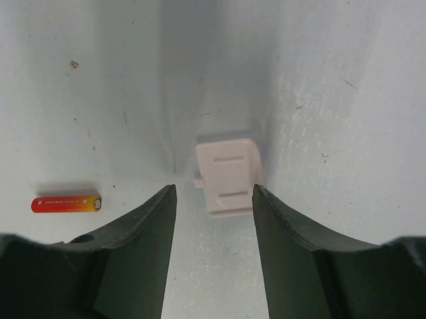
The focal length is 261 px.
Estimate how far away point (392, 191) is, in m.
0.151
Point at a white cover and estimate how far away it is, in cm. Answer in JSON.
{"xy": [228, 174], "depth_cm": 15.5}
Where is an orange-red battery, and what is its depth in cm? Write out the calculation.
Position in the image: (66, 204)
Edges: (31, 204), (100, 204)
Apparent size = 100 - 31 = 69 px
Real size ≈ 4.5 cm
Depth = focal length × real size / apparent size = 261 × 4.5 / 69 = 17.0 cm
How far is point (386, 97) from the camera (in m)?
0.130
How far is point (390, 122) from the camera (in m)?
0.135
